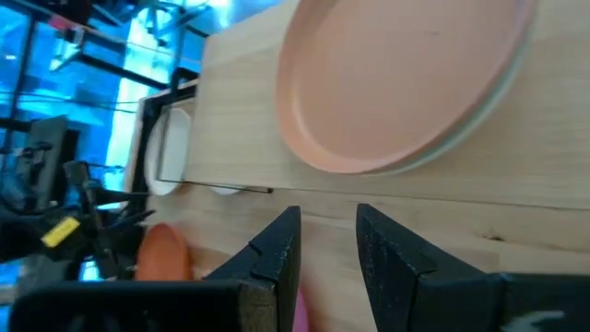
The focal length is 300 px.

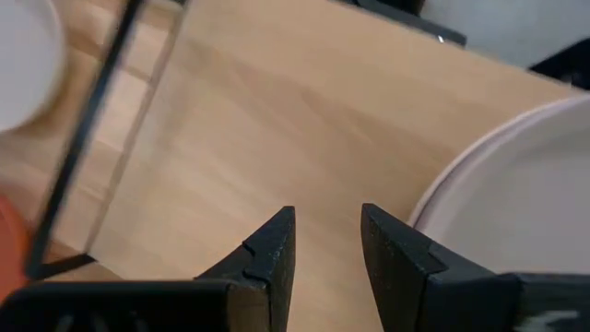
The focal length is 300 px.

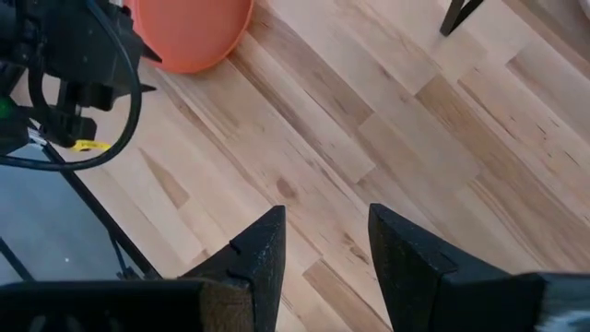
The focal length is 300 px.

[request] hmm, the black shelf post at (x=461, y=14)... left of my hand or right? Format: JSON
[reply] {"estimate": "right"}
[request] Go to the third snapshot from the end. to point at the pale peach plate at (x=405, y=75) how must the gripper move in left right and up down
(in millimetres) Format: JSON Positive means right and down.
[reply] {"right_mm": 64, "down_mm": -42}
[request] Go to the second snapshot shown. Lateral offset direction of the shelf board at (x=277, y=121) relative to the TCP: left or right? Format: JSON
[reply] {"estimate": "left"}
